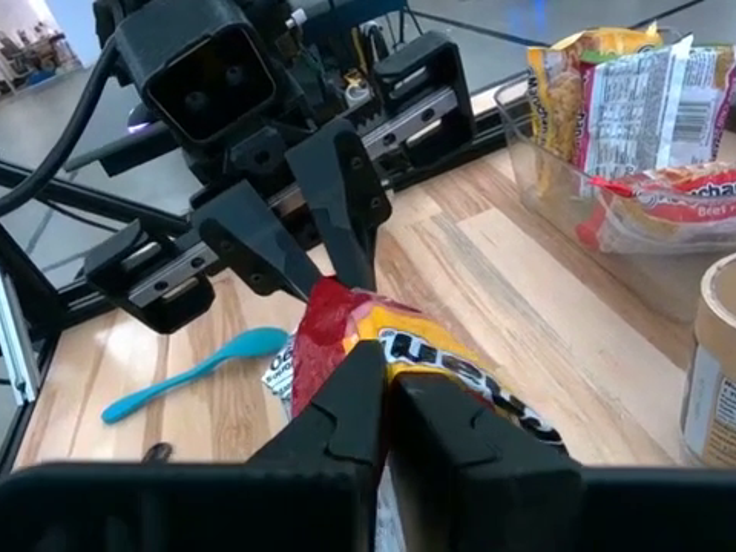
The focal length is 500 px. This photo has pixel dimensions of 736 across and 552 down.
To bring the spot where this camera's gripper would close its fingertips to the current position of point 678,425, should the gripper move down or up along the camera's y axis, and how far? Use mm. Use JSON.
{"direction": "down", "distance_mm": 65}

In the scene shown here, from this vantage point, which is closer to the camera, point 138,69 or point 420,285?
point 138,69

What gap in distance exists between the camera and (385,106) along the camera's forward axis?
0.724ft

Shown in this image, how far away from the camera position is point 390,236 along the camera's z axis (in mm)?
524

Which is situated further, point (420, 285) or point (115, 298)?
point (420, 285)

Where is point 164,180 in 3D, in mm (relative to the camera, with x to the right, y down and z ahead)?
(-1320, -621, 3145)

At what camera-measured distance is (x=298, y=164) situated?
195mm

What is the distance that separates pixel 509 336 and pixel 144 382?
324 millimetres

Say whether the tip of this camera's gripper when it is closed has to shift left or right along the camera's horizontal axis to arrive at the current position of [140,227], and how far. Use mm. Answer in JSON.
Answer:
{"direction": "left", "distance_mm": 101}

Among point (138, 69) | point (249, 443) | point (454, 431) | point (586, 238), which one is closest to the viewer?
point (454, 431)

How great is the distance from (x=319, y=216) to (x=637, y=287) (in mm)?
287

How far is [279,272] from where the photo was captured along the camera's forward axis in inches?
7.28

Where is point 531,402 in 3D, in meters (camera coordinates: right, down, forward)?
(0.105, 0.082, 0.327)

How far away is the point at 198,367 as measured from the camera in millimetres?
429

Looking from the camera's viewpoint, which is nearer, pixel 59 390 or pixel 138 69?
pixel 138 69

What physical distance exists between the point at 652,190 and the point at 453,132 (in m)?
0.15

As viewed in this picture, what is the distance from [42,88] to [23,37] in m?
0.55

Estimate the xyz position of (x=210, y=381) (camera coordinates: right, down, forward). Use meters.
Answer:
(-0.137, 0.091, 0.424)

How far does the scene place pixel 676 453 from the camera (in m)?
0.28

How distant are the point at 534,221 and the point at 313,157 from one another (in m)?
0.33

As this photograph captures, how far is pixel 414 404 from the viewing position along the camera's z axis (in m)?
0.08

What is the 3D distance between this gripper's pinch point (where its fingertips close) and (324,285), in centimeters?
5.3

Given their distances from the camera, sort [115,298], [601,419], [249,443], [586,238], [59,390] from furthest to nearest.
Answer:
[59,390], [586,238], [249,443], [601,419], [115,298]

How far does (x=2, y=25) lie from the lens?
4356 millimetres

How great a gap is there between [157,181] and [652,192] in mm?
3297

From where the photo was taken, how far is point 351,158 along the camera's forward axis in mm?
202

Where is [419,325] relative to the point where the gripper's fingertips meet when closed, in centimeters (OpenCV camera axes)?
(0.8, -0.7, 0.8)
